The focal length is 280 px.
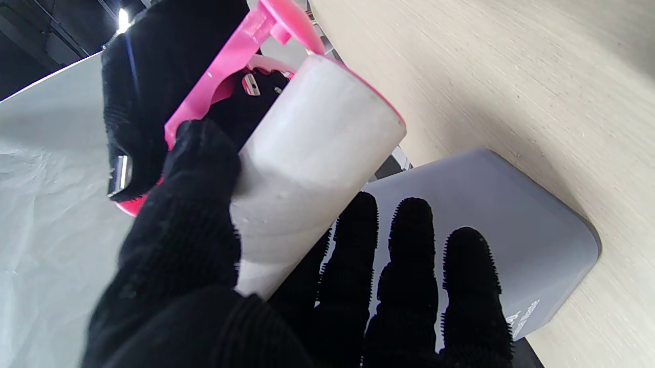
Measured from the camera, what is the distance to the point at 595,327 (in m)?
0.247

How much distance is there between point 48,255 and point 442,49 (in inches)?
32.00

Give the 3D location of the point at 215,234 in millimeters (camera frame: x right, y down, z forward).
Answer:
(-25, 11, 67)

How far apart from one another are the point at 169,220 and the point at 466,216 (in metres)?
0.248

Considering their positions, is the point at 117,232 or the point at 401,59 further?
the point at 117,232

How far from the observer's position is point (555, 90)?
197 mm

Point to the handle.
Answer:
(225,76)

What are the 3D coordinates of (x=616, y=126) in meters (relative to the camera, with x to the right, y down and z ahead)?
(0.181, -0.040, 0.168)

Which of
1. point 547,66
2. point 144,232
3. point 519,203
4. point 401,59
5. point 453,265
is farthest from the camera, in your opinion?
point 401,59

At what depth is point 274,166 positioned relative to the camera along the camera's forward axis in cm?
9.8

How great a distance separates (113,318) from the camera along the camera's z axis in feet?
0.168

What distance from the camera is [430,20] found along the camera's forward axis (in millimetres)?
300

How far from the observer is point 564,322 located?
285 mm

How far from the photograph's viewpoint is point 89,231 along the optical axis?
60.7cm

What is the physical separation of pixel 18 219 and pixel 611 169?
3.321 ft

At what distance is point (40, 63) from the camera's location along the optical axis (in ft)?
10.299

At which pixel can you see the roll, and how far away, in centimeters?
(306,173), 9.9 centimeters

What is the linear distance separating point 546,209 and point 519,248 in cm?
4.4

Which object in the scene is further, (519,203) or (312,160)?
(519,203)
